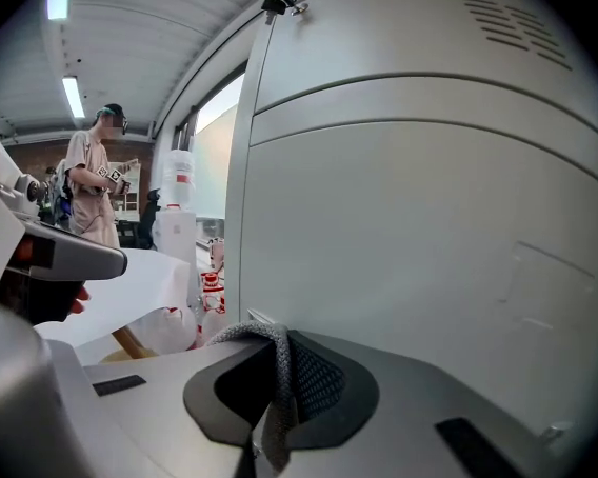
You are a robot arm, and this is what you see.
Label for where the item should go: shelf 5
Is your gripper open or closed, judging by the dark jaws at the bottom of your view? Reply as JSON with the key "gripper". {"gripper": "closed"}
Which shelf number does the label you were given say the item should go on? Shelf 5
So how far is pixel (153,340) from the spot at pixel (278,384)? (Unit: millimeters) 739
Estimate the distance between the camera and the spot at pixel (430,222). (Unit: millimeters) 59
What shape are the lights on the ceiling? Long, thin rectangles
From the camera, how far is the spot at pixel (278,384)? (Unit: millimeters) 76
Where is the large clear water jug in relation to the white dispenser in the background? The large water jug is on top of the white dispenser.
